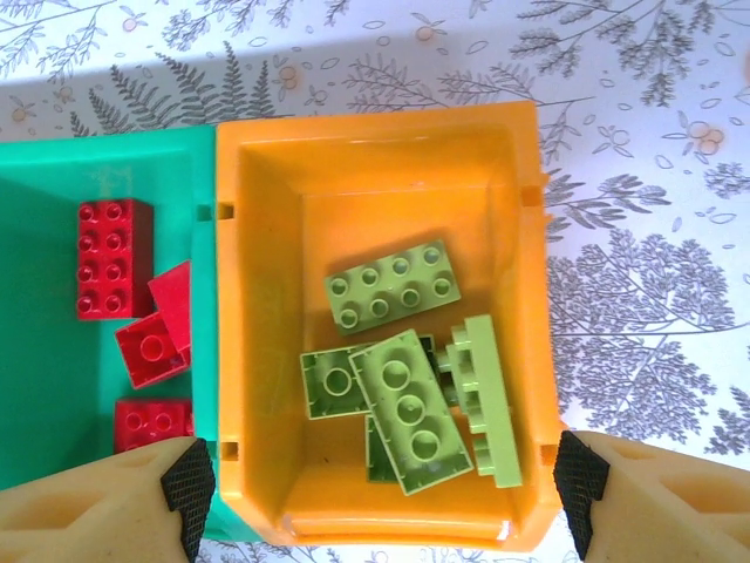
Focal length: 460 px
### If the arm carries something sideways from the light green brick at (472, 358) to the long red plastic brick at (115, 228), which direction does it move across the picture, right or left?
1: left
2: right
1

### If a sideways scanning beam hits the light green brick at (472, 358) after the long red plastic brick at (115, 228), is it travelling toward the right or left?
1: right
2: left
1

